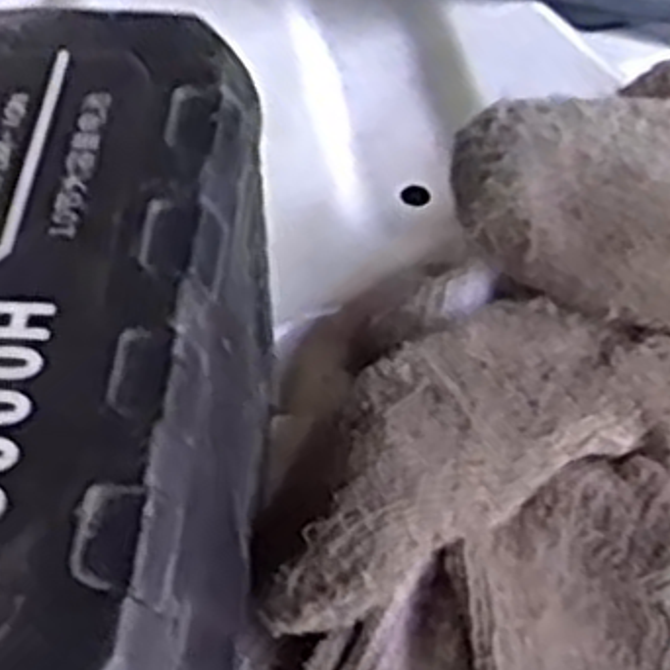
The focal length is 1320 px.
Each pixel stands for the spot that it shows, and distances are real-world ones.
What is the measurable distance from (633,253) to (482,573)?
0.06m

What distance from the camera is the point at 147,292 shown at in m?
0.15

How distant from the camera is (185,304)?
0.15 meters

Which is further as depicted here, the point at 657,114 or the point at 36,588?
the point at 657,114

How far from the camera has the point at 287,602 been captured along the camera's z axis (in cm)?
18.9

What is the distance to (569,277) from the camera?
0.731 feet

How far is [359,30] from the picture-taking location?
0.979 feet

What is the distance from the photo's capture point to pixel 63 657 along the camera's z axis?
0.12 metres

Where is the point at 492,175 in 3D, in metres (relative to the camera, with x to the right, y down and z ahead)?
(0.025, -0.025, 0.216)

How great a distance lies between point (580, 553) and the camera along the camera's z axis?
0.20 metres

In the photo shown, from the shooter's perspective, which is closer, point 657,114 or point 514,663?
point 514,663

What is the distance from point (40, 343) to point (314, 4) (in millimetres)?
178

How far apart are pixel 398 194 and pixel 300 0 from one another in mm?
59

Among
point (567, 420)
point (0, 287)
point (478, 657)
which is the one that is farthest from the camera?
point (567, 420)

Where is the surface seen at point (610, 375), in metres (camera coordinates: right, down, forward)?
(0.044, 0.007, 0.217)

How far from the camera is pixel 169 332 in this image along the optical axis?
0.468 feet

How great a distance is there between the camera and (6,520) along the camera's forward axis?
0.13 m

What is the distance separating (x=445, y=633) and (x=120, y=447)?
7.9 centimetres

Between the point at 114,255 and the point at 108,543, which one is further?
the point at 114,255

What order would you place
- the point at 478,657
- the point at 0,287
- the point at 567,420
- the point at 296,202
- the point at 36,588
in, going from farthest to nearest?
the point at 296,202 > the point at 567,420 > the point at 478,657 > the point at 0,287 > the point at 36,588

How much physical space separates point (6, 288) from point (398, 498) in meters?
0.07

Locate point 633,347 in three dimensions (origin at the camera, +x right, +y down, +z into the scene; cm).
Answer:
(4.8, 0.2, 22.2)
